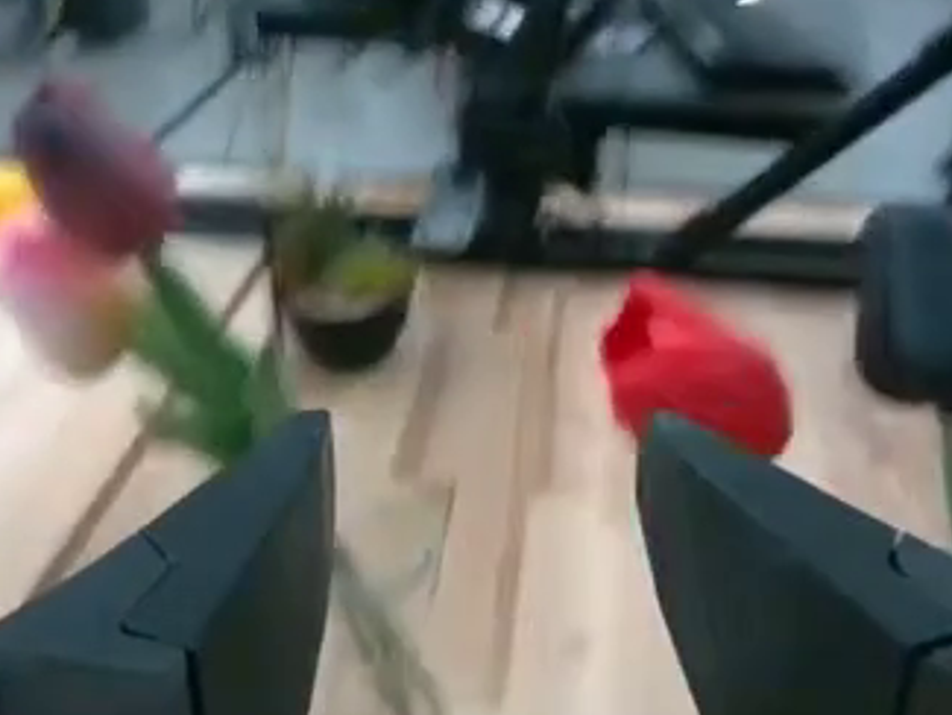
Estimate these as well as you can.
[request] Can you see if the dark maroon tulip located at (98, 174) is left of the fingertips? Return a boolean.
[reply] true
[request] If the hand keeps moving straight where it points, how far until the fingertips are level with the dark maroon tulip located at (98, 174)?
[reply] roughly 12.0 centimetres
